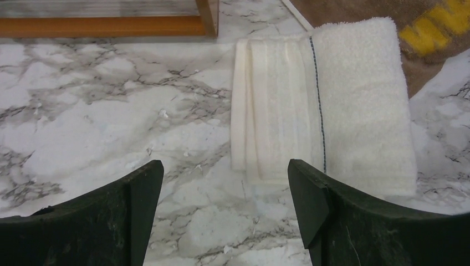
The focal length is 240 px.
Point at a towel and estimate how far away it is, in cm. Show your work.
Pixel: (320, 111)
Opposite edges: (231, 127), (407, 104)
Size in the image = sqrt((407 - 231)^2 + (127 - 104)^2) = 177 px
True size ≈ 16.7 cm
Distance = focal length * true size / size in the image = 240 * 16.7 / 177 = 22.6 cm
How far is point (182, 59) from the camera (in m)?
0.270
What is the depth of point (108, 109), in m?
0.268
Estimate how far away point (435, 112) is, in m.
0.258
